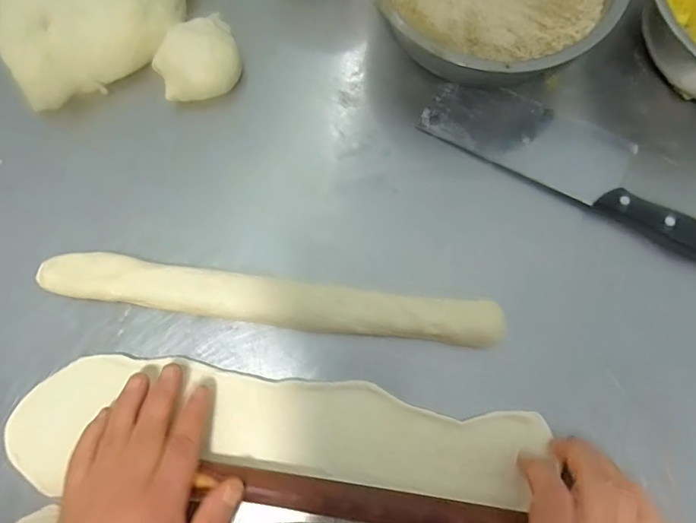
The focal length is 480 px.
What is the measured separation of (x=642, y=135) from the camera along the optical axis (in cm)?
41.2

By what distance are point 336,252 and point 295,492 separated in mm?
186

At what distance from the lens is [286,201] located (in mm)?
418

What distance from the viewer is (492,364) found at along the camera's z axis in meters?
0.394

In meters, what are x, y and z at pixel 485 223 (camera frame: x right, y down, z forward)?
(0.116, -0.033, 0.410)

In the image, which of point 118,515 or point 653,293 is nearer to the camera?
point 118,515

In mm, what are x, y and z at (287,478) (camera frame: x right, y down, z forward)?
(-41, 148, 330)

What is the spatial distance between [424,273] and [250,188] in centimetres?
16.8

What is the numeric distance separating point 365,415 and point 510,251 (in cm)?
18.2

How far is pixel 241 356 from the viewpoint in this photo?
37.7 cm

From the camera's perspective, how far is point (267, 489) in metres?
0.328

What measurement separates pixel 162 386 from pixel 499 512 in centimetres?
24.8

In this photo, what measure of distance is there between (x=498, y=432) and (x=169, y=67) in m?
0.393

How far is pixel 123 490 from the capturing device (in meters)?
0.310

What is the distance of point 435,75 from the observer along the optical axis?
430 millimetres

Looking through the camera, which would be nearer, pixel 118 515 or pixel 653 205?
pixel 118 515

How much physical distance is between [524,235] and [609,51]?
0.188 m

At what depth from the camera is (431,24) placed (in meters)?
0.377

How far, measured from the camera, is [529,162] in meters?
0.405

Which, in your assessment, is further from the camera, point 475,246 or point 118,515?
point 475,246

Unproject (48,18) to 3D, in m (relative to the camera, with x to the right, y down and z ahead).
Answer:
(-0.247, -0.200, 0.397)
